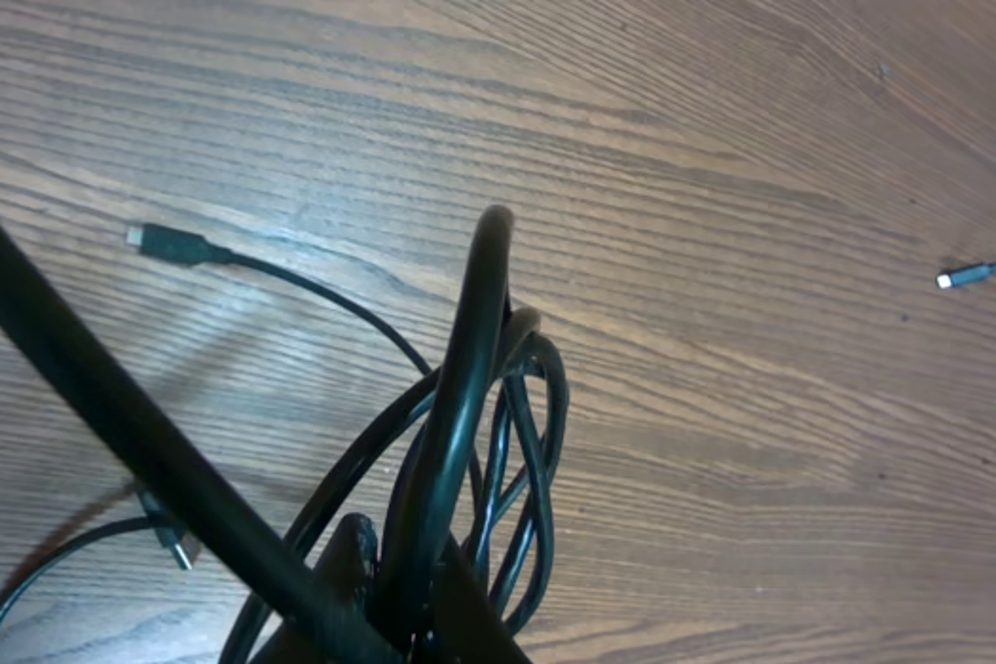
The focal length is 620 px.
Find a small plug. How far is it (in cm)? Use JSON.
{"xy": [173, 245], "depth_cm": 24.8}
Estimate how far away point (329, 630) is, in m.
0.061
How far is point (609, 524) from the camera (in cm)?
33.7
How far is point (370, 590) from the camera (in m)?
0.076
